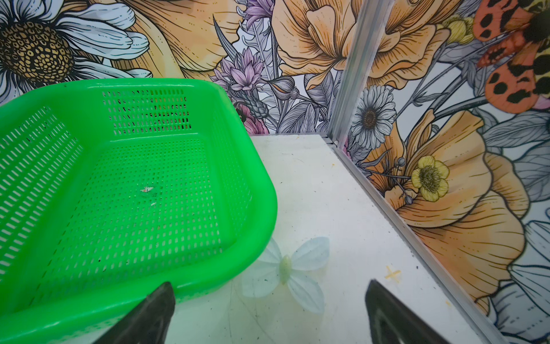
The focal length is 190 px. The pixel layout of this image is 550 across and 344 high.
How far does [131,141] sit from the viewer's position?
366 mm

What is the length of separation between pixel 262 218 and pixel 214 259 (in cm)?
4.2

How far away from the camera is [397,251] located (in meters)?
0.242

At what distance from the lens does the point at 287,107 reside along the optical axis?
453mm

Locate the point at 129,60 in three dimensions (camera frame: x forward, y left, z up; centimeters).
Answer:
(33.9, 24.6, 20.0)

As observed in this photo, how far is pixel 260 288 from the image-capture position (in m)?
0.198

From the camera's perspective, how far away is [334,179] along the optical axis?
338mm

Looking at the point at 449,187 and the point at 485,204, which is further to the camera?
the point at 449,187

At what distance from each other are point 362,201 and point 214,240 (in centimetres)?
22.6

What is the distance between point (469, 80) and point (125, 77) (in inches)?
20.85

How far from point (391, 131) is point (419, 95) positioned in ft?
0.224

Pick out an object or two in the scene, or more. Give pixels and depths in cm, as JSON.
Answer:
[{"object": "green basket", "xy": [261, 191], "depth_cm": 16.2}]

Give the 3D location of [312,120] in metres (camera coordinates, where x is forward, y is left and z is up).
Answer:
(0.487, -0.107, 0.145)

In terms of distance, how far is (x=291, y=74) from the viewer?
41.0cm

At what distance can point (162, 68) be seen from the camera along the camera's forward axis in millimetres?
357

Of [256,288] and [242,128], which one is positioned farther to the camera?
[242,128]

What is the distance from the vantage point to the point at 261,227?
0.450 feet

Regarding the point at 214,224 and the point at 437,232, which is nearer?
the point at 214,224
